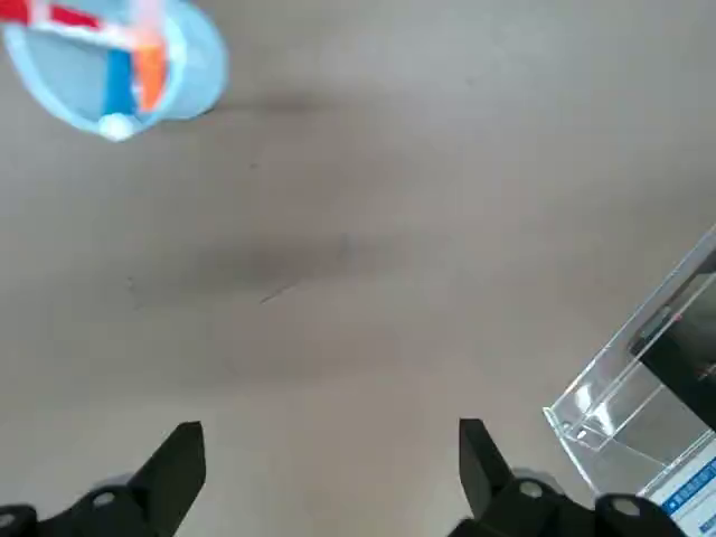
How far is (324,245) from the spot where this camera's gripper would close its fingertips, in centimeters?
23.1

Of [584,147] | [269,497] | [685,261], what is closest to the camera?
[584,147]

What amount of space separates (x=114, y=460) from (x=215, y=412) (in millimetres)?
140

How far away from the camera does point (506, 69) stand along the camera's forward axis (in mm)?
317

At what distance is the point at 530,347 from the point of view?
408 millimetres

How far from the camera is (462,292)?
38.7cm

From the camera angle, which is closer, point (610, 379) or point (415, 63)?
point (415, 63)

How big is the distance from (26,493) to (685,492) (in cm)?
66.2

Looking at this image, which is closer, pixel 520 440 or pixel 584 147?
pixel 584 147

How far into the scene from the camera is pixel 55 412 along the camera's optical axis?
44.8cm

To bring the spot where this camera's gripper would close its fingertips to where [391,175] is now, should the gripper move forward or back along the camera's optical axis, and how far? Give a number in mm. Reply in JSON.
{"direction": "forward", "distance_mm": 193}

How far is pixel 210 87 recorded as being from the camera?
29.8cm

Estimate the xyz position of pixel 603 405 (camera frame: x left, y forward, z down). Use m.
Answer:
(-0.244, 0.429, 0.135)

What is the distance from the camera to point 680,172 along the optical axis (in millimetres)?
343

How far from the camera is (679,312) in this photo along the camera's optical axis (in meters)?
0.373

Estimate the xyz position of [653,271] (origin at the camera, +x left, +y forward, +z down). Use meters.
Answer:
(-0.258, 0.376, 0.001)

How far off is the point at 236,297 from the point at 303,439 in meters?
0.175

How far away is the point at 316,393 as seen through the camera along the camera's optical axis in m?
0.433

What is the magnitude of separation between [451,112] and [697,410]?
0.295 metres

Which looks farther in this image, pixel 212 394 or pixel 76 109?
pixel 212 394

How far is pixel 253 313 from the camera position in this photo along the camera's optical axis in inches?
15.72

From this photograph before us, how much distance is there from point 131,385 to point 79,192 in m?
0.195

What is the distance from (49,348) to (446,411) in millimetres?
397

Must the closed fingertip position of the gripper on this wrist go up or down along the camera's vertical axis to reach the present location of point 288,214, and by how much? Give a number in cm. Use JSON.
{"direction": "up", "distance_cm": 10.2}

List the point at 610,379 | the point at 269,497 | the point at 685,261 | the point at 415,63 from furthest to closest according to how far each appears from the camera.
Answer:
the point at 269,497, the point at 610,379, the point at 685,261, the point at 415,63

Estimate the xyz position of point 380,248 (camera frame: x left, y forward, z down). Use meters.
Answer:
(-0.018, 0.373, -0.018)

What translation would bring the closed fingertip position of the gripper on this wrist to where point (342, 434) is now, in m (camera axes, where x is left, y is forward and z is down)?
(0.009, 0.297, 0.118)
